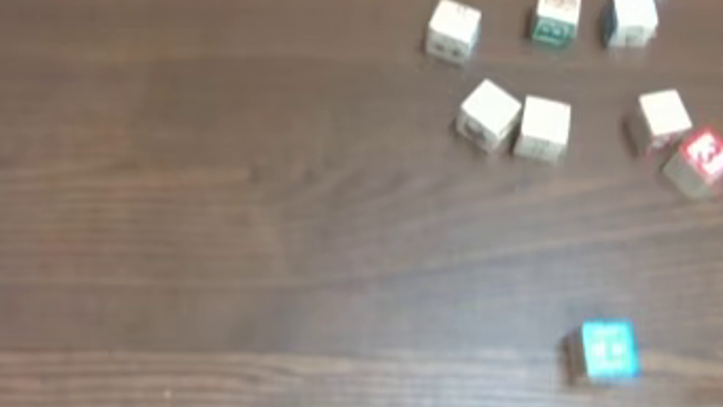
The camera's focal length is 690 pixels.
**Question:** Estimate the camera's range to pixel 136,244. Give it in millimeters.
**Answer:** Pixel 136,244 has a depth from the camera of 446 mm.

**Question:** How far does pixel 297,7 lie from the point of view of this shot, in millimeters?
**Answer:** The estimated depth of pixel 297,7 from the camera is 527 mm.

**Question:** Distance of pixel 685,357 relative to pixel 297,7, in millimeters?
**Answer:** Taking depth into account, pixel 297,7 and pixel 685,357 are 368 mm apart.

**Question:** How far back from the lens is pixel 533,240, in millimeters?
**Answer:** The distance from the camera to pixel 533,240 is 444 mm.

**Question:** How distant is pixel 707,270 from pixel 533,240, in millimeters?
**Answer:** A string stretched from pixel 533,240 to pixel 707,270 would measure 119 mm.

